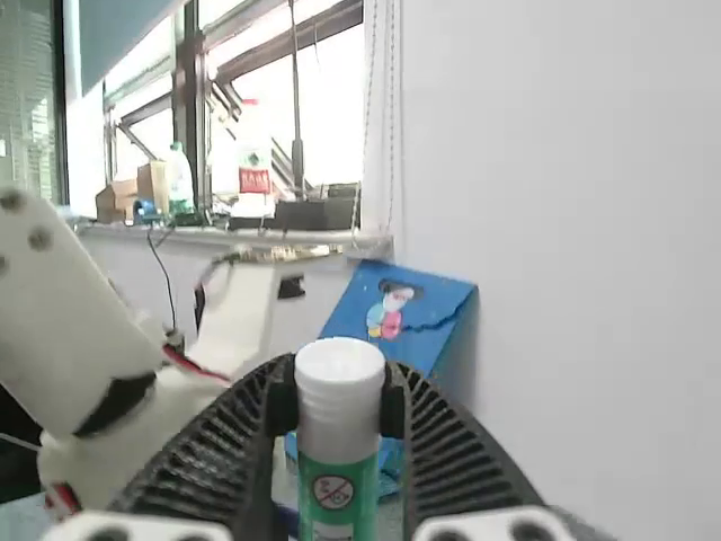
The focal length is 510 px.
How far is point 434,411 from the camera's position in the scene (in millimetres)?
106

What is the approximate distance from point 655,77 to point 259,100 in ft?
2.62

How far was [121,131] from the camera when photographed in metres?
2.11

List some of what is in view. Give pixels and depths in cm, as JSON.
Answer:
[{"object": "glue stick", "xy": [338, 389], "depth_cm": 11.2}]

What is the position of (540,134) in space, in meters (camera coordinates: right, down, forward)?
(0.164, -0.133, 0.497)

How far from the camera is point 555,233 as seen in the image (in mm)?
487

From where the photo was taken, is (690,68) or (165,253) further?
(165,253)

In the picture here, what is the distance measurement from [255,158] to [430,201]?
19.62 inches

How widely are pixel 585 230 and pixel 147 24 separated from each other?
1.58m

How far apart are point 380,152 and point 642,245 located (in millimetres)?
344

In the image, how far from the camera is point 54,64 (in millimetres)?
2180

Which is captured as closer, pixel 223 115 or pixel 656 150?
pixel 656 150

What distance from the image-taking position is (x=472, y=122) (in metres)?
0.56

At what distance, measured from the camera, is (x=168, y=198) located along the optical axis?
1.43 metres

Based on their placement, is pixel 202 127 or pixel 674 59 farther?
pixel 202 127

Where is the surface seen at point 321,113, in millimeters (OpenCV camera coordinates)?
(-103, -325, 1046)

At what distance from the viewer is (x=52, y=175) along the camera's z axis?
220.8 centimetres

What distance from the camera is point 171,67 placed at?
5.301 feet
